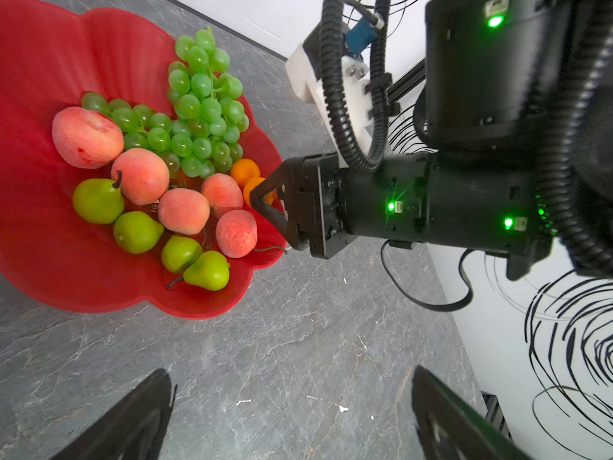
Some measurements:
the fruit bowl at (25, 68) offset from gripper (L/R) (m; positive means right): -0.186
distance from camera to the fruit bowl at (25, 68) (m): 0.181
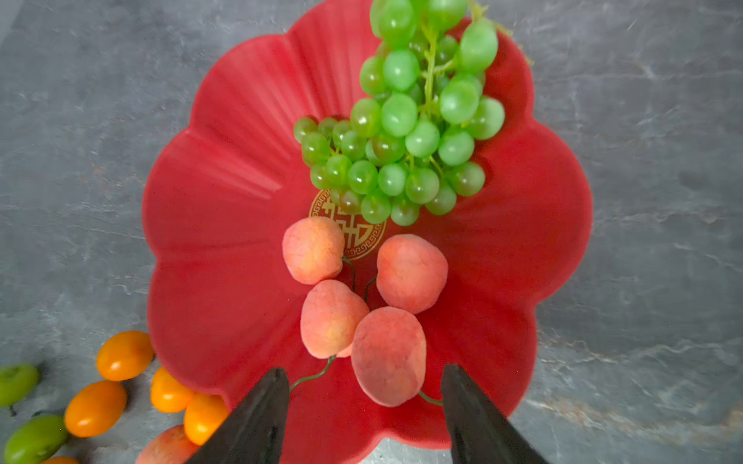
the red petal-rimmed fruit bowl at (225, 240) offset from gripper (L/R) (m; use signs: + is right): -0.102
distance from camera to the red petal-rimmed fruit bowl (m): 0.190
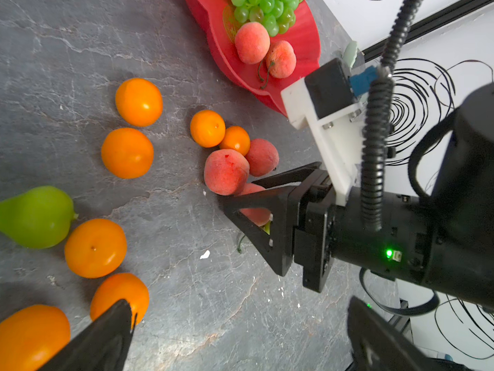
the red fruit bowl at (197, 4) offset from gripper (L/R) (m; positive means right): -0.035
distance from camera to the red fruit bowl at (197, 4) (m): 0.195
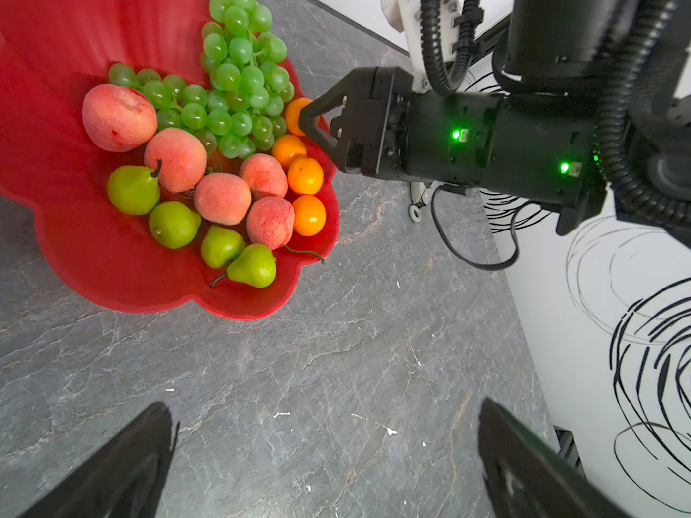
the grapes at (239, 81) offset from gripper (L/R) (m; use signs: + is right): -0.066
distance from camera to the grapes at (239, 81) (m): 0.253
